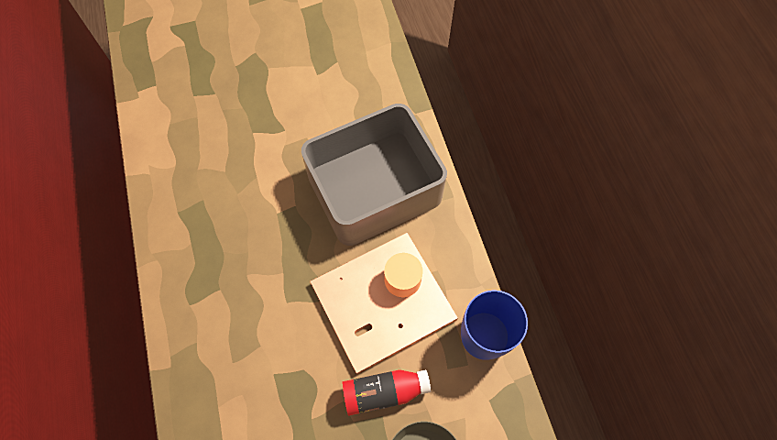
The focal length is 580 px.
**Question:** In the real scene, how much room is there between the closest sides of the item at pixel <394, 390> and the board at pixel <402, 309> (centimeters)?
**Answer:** Approximately 1.0 centimetres.

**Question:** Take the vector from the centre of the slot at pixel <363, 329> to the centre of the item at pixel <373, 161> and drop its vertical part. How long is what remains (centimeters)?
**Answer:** Approximately 23.4 centimetres.

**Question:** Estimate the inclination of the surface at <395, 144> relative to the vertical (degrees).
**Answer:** Approximately 90°.

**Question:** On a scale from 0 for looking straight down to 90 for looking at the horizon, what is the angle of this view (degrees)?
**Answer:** Approximately 23°.

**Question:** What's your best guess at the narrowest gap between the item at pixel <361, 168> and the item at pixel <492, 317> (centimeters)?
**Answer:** Approximately 17.0 centimetres.

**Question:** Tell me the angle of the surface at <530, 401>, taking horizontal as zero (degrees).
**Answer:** Approximately 0°.

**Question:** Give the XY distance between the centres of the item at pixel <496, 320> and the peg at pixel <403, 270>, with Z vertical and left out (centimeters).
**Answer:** Approximately 14.2 centimetres.

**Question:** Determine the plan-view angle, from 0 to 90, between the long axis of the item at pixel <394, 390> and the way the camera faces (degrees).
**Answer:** Approximately 78°.

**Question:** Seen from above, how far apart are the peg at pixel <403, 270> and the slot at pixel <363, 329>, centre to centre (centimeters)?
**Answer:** Approximately 9.4 centimetres.

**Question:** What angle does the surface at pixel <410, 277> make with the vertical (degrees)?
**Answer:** Approximately 90°.

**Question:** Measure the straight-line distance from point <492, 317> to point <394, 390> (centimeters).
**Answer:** Approximately 18.1 centimetres.

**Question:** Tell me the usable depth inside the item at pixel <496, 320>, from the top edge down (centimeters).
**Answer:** Approximately 9.1 centimetres.

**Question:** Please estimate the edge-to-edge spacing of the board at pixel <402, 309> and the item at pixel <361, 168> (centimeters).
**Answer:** Approximately 2.2 centimetres.

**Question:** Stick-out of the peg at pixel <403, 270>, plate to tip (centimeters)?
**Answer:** Approximately 4.1 centimetres.

